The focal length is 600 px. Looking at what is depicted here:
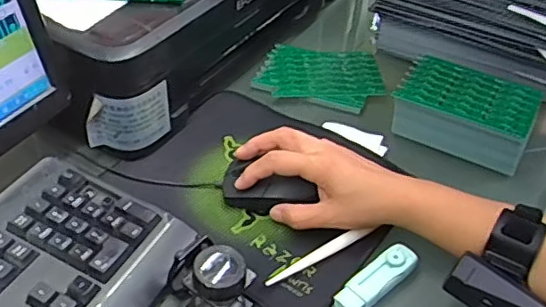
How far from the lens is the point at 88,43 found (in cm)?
51.7

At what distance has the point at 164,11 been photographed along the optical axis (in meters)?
0.561

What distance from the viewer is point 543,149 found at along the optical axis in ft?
2.172

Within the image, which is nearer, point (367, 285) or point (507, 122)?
point (367, 285)

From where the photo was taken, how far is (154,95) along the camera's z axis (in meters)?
0.555

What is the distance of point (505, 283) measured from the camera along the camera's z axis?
16.88 inches

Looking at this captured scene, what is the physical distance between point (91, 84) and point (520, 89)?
408 mm

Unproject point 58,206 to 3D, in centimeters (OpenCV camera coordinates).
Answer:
(-17.3, 4.2, 48.6)

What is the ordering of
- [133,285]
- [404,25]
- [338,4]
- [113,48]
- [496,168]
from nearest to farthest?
1. [133,285]
2. [113,48]
3. [496,168]
4. [404,25]
5. [338,4]

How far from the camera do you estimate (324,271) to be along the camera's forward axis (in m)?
0.484

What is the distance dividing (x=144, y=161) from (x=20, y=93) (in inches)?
5.31

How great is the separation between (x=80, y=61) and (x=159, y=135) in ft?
0.341

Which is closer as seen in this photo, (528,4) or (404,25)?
(528,4)

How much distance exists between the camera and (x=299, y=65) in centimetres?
69.4

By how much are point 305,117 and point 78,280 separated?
0.292m

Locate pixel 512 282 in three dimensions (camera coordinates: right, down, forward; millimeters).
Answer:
(174, 94, 432)

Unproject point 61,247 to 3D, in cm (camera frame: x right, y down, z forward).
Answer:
(-16.2, 7.2, 46.1)

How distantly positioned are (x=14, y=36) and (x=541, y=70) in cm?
51.1

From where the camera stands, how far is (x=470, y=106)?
57.7 centimetres

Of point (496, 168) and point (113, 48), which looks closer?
point (113, 48)

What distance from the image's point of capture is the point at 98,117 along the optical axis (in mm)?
553

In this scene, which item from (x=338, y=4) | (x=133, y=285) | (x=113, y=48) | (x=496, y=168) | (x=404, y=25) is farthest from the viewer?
(x=338, y=4)

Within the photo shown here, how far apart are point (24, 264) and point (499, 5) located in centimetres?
51.2
